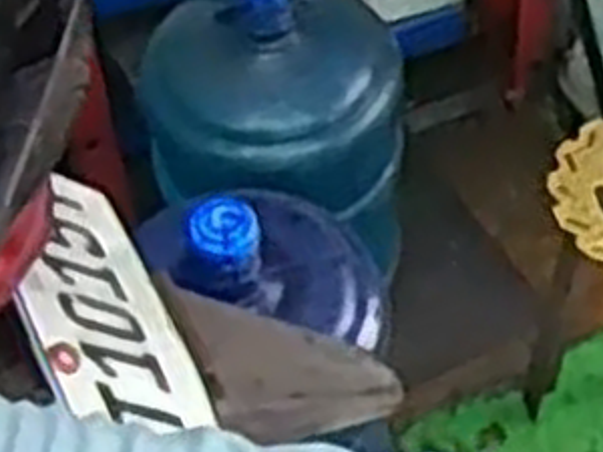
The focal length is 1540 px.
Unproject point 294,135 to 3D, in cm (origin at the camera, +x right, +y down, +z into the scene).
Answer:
(-0.7, -8.7, 147.8)

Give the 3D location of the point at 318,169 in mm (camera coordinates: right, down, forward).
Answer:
(17, -56, 1542)

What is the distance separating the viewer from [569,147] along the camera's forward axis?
4.534 feet

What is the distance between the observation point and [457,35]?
76.76 inches

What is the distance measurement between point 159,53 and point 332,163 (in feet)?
0.693

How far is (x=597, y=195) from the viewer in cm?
135.7

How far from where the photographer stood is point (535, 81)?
194.3 centimetres

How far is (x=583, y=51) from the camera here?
76.13 inches

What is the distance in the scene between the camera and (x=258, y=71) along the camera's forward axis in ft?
4.830

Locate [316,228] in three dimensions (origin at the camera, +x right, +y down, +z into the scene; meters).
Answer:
(0.013, 0.002, 1.362)

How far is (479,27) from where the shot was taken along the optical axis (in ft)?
6.423

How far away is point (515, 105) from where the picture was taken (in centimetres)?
191.8

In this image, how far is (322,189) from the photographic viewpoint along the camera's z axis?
1.566 metres
